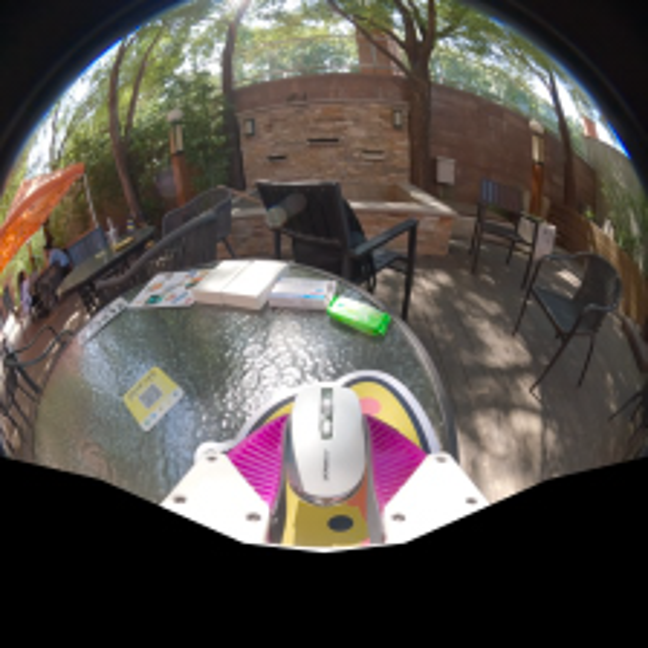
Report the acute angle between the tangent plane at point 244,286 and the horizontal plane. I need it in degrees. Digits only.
3
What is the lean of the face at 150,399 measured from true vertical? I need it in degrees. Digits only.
90
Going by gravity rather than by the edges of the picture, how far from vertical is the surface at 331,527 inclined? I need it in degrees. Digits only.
89
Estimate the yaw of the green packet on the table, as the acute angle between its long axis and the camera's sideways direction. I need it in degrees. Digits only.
36
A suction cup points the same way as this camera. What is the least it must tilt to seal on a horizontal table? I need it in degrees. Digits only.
51
